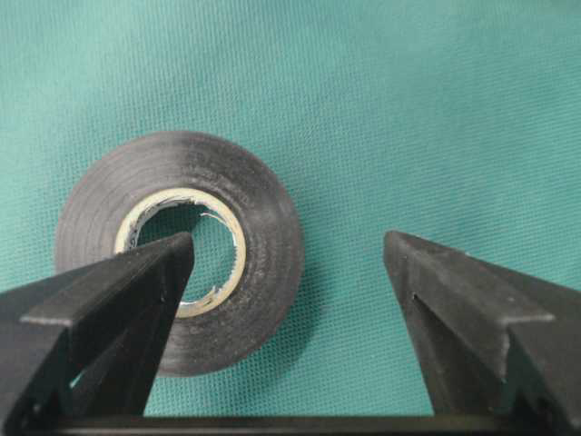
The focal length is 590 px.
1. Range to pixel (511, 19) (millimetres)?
Approximately 204 millimetres.
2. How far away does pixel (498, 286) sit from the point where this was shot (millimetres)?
It's roughly 104 millimetres from the lens.
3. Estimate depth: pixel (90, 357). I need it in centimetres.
It's about 9.4 centimetres away.
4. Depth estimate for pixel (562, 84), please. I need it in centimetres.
I'd say 20.4 centimetres.
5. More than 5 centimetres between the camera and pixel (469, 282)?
yes
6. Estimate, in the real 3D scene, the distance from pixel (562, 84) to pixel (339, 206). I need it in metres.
Just about 0.090 metres.
